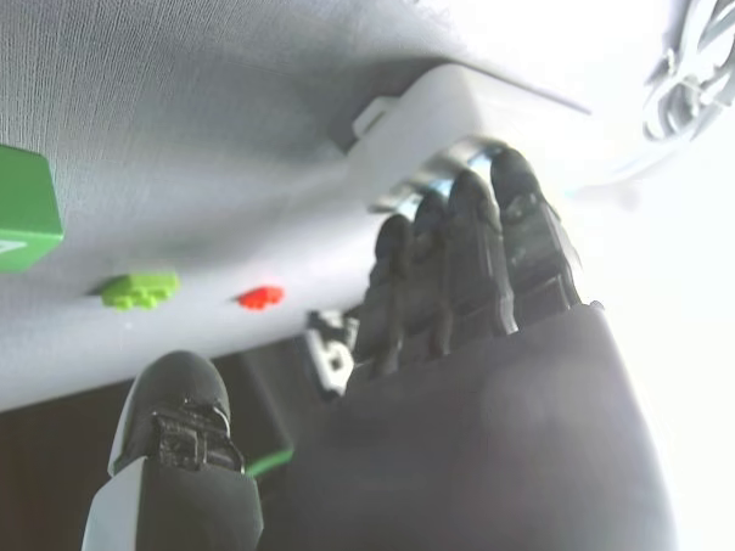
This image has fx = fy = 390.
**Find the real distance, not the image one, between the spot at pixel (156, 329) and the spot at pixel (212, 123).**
approximately 30.1 centimetres

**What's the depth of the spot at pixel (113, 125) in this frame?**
approximately 12.9 centimetres

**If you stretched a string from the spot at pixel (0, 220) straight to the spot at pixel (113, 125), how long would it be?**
approximately 4.2 centimetres

